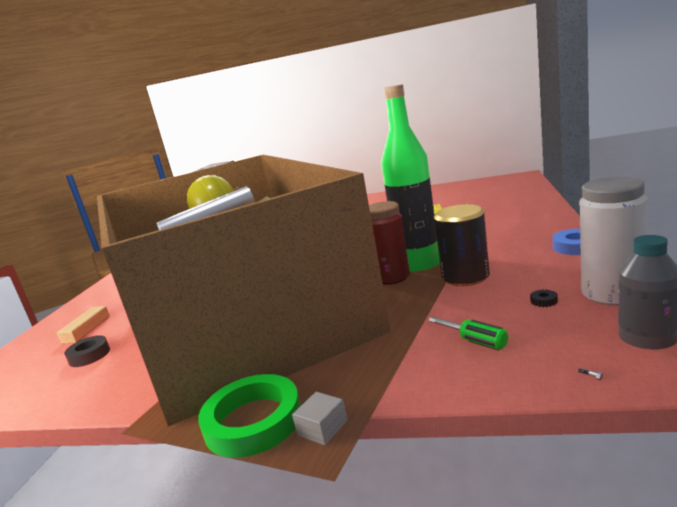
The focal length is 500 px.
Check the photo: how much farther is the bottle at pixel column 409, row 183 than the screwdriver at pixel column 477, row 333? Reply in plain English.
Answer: Roughly 20.3 cm.
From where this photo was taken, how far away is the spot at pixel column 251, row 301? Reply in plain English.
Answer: 57.9 cm from the camera.
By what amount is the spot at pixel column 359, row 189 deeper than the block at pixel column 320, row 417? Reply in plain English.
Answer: It's 11.5 cm farther away.
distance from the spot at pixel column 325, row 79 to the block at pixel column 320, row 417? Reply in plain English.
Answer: It comes to 105.4 cm.
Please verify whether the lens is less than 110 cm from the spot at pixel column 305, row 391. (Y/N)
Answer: Y
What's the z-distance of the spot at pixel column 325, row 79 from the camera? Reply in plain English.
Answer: 133.9 cm or so.
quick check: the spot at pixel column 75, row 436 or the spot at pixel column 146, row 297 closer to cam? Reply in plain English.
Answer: The spot at pixel column 146, row 297, I think.
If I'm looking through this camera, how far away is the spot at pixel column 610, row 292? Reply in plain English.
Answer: It's 62.7 cm away.
